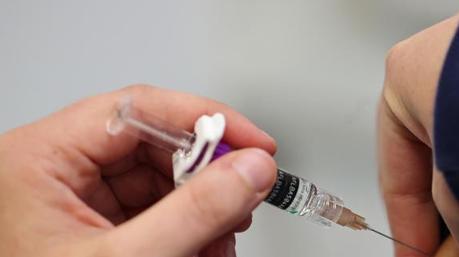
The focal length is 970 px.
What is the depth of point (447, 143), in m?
0.270
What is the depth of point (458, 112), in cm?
26.4
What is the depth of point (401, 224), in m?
0.362
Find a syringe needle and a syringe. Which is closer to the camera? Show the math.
Syringe needle: at (400, 243), depth ≈ 36.3 cm
Syringe: at (202, 153), depth ≈ 29.0 cm
Depths: 29.0 < 36.3
Answer: syringe
